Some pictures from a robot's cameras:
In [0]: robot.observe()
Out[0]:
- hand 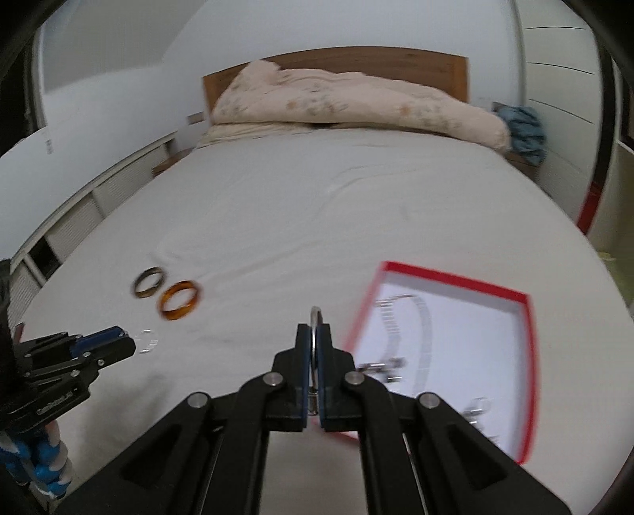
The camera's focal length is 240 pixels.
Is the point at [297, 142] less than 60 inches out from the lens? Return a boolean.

true

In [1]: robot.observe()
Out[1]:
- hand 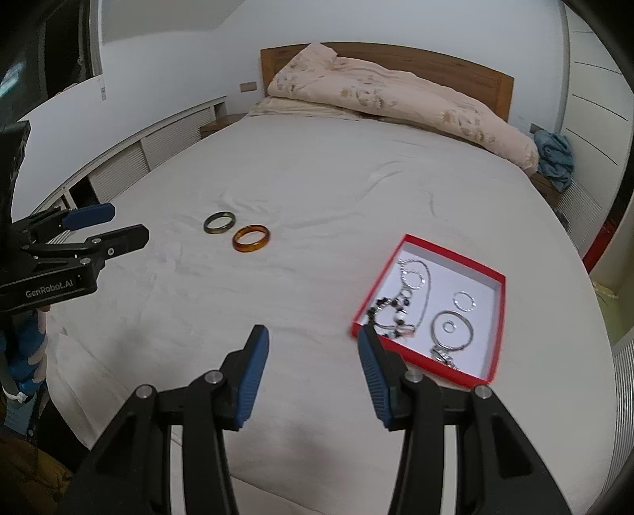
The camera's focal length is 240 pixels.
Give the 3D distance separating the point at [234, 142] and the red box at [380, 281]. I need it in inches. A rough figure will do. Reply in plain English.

Looks like 37 inches.

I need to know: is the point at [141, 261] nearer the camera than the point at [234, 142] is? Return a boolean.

true

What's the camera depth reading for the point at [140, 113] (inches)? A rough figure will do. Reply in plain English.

It's 41 inches away.

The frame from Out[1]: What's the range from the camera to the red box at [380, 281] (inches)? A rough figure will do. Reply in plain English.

I'd say 14 inches.

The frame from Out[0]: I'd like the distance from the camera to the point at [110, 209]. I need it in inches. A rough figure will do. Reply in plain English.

47 inches, roughly.

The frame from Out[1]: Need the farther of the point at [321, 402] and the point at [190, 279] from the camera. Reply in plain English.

The point at [190, 279] is more distant.

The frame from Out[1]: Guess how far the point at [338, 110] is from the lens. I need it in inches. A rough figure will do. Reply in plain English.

It's 46 inches away.

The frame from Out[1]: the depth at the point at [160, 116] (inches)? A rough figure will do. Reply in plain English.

The camera is 47 inches from the point at [160, 116].

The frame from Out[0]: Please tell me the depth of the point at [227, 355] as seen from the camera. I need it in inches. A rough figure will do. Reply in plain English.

Around 10 inches.

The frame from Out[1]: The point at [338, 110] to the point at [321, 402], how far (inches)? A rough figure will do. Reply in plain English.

Somewhere around 55 inches.

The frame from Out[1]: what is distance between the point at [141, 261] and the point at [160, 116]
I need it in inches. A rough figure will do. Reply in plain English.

Around 57 inches.

